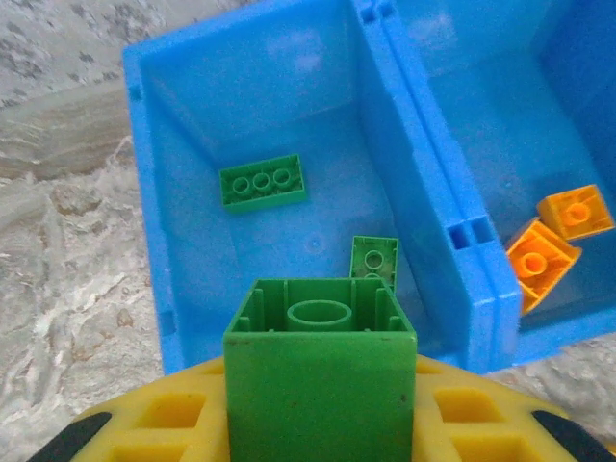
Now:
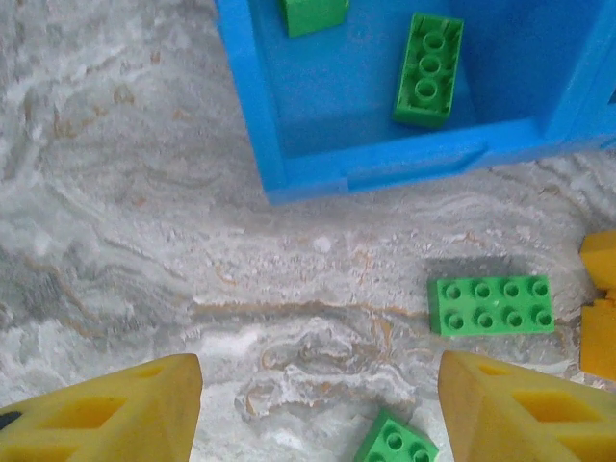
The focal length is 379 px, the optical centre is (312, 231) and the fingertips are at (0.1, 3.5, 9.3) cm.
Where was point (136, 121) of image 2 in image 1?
[135, 342]
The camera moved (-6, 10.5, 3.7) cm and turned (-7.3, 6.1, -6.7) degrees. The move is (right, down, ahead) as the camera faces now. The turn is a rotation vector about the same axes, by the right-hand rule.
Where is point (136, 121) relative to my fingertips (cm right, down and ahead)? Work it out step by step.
Match in image 1: (135, 342)
Lens distortion: small
Corrected for the turn = (135, 342) rotated by (7.3, -6.1, 6.7) degrees = (79, 272)
Parallax in y = 272 - 121 = 151 px
Pixels from centre = 272 - 231 = 41 px
Depth = (focal length * move down - pixels from centre * move ahead) / parallax = (379 * 10.5 - 41 * 3.7) / 151 = (3979.5 - 151.7) / 151 = 3827.8 / 151 = 25.3 cm
Right of the camera ~ -12.0 cm
Down from the camera ~ -7.4 cm
Offset = (right, down, depth) - fingertips = (-12.0, -7.4, 25.3) - (0.1, 3.5, 9.3) = (-12.1, -10.9, 16.0) cm
Between the fingers? no
